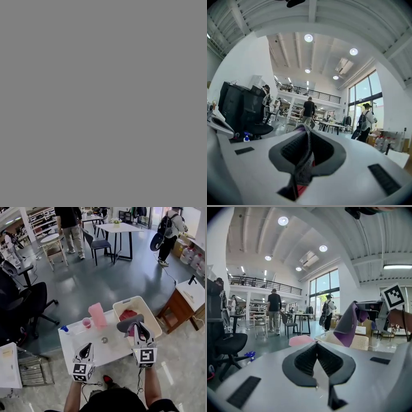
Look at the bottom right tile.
How far does the raised grey towel seen at <347, 326> lie from the point of view of this shot, in m? Format: JSON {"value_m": 0.19}
Distance, the raised grey towel seen at <347, 326> to the spot at <335, 295>, in m? Format: JSON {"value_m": 4.53}
Find the depth of the spot at <284, 260>. In m, please. Format: JSON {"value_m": 4.88}
Of the spot at <326, 290> and the spot at <313, 327>, which has the smaller depth? Format: JSON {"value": "spot at <313, 327>"}
Which of these is closer to the viewer: the spot at <335, 295> or the spot at <291, 261>? Format: JSON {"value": "spot at <335, 295>"}
Now find how far the spot at <313, 327> is from the spot at <266, 284>. In m, please. Format: JSON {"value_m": 5.57}
Give me the depth of the spot at <285, 284>. In m, please. Format: JSON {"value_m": 5.82}
Quick check: how far is the spot at <284, 260> from the spot at <326, 290>, in m? Format: JSON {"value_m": 5.13}
